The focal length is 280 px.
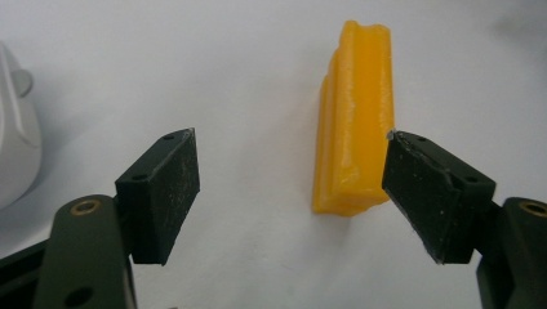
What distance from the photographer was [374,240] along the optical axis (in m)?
0.187

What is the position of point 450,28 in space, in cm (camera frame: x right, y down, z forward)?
(16.8, -12.0, 26.4)

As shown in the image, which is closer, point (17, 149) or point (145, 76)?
point (17, 149)

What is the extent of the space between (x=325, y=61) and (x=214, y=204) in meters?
0.151

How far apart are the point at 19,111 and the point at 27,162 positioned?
0.030 meters

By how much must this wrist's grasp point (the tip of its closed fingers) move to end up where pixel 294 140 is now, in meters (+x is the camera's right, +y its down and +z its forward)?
(0.011, -0.006, 0.104)

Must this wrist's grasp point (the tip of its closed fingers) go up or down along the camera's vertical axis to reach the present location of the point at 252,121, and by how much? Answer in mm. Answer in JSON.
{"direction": "up", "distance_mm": 21}

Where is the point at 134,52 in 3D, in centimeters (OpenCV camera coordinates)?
(-11.8, -8.7, 23.6)

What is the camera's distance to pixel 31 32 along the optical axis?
23.8 cm

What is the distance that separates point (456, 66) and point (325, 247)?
20.0 cm

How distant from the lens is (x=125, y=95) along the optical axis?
220 millimetres

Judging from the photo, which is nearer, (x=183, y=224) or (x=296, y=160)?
(x=183, y=224)

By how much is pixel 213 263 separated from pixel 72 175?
0.385 ft

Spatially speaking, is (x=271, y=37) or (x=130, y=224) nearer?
(x=130, y=224)

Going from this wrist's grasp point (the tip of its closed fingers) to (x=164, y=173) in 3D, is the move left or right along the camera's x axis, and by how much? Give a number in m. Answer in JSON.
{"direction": "left", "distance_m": 0.036}

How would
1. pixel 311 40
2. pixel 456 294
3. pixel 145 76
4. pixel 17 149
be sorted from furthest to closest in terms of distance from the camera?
pixel 311 40 > pixel 145 76 > pixel 456 294 > pixel 17 149

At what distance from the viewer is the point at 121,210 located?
7.4 centimetres

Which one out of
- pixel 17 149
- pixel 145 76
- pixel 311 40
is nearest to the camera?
pixel 17 149

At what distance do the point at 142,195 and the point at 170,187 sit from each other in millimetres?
13

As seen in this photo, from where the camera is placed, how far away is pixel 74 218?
6.7 centimetres

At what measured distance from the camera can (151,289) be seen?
6.69 inches

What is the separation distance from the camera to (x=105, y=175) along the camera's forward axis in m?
0.195

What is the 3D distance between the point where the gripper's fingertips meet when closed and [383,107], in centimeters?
7.1

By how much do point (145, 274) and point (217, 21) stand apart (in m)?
0.213

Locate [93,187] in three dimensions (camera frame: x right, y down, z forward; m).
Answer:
(-0.124, 0.023, 0.192)

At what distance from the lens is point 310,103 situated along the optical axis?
0.225 metres

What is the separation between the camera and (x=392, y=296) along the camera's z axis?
174mm
